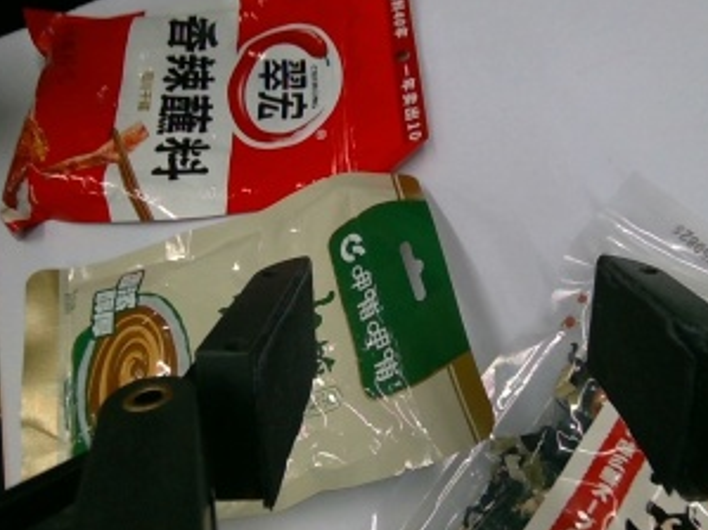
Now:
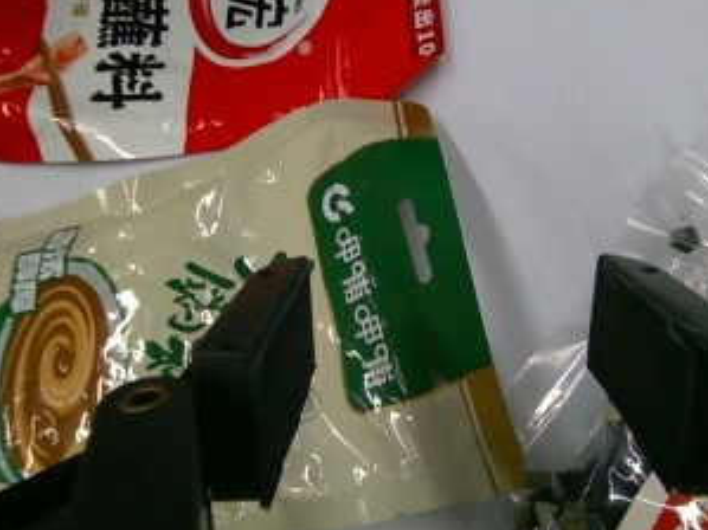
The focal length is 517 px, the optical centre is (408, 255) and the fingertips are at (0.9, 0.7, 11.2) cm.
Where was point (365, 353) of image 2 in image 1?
[376, 356]
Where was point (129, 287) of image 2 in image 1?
[189, 314]
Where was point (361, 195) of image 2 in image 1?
[370, 241]
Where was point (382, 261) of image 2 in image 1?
[388, 288]
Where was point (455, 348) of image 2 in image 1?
[444, 343]
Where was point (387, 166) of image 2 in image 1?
[390, 220]
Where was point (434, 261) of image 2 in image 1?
[427, 284]
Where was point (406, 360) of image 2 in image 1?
[407, 358]
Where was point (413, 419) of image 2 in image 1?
[414, 401]
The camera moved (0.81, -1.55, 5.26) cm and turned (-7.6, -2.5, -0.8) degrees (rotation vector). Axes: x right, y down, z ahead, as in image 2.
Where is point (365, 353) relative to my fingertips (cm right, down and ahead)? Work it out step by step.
In image 1: (376, 356)
Lens distortion: small
With the camera's turn undone = (376, 356) rotated by (7.6, 2.5, 0.8) degrees = (398, 286)
Parallax in y = 286 - 353 = -67 px
Pixels from centre = 286 - 255 = 31 px
Depth = (focal length × move down - pixels from centre × move ahead) / parallax = (517 × (-1.55) - 31 × 5.26) / (-67) = (-801.35 - 163.06) / (-67) = -964.41 / (-67) = 14.4 cm
Right of the camera = (x - centre x) × depth / focal length = (365 - 408) × 14.4 / 517 = -1.2 cm
Down from the camera = (y - centre y) × depth / focal length = (353 - 255) × 14.4 / 517 = 2.7 cm
Offset = (right, down, depth) - fingertips = (-1.2, 2.7, 14.4) - (0.9, 0.7, 11.2) = (-2.1, 2.0, 3.2) cm
Between the fingers? no
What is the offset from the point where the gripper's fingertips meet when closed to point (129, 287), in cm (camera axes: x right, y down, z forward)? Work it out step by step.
In image 1: (189, 314)
Lens distortion: small
With the camera's turn undone = (189, 314) rotated by (7.6, 2.5, 0.8) degrees = (216, 242)
Parallax in x = 216 - 129 = 87 px
Pixels from centre = 216 - 408 = -192 px
Depth = (focal length × move right - pixels from centre × move ahead) / parallax = (517 × 0.81 - (-192) × 5.26) / 87 = (418.77 - (-1009.92)) / 87 = 1428.69 / 87 = 16.4 cm
Right of the camera ≈ -9.0 cm
Down from the camera ≈ 1.0 cm
Offset = (right, down, depth) - fingertips = (-9.0, 1.0, 16.4) - (0.9, 0.7, 11.2) = (-9.9, 0.3, 5.2) cm
Between the fingers? no
